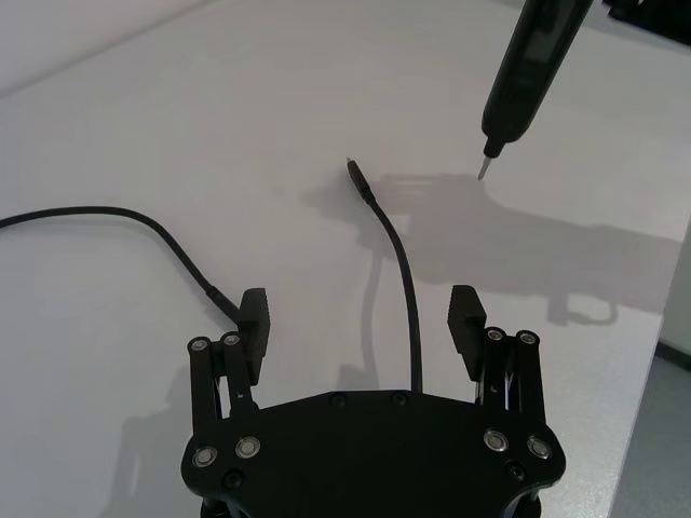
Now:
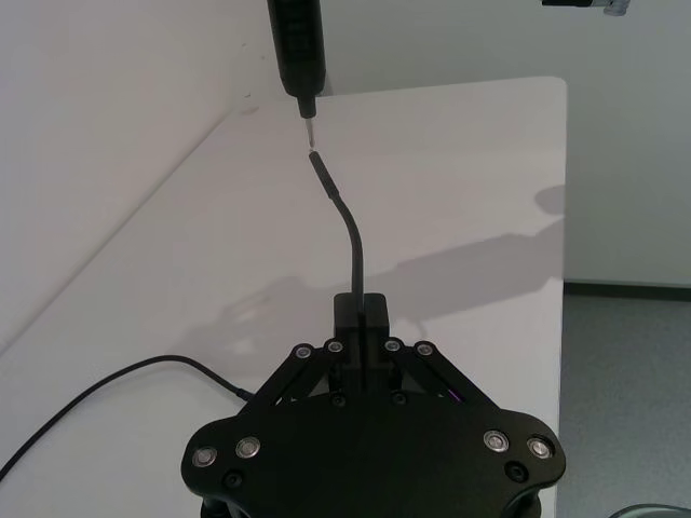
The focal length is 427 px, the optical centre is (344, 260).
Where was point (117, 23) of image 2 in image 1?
out of view
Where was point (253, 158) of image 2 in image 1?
[330, 22]
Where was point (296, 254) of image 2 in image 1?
[350, 149]
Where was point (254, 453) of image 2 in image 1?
on the gripper
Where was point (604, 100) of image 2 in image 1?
out of view
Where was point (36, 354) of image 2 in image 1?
out of view
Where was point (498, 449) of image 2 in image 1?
on the gripper
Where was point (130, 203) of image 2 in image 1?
[167, 17]
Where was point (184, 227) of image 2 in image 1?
[223, 67]
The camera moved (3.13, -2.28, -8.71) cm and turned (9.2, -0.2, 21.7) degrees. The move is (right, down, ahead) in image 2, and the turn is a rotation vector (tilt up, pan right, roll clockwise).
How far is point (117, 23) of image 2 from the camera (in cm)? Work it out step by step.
In image 1: out of view, so can't triangulate
Depth ≈ 54.4 cm
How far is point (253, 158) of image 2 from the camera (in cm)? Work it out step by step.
In image 1: (330, 22)
Lens distortion: small
Corrected for the turn = (330, 22) rotated by (-9.2, 0.2, -21.7) degrees = (264, 123)
Disparity in y = 123 − 158 = -35 px
Pixels from centre = 123 − 260 = -137 px
Depth = (focal length × move down − pixels from centre × move ahead) / disparity = (427 × (-2.28) − (-137) × (-8.71)) / (-35) = (-973.56 − 1193.27) / (-35) = -2166.83 / (-35) = 61.9 cm
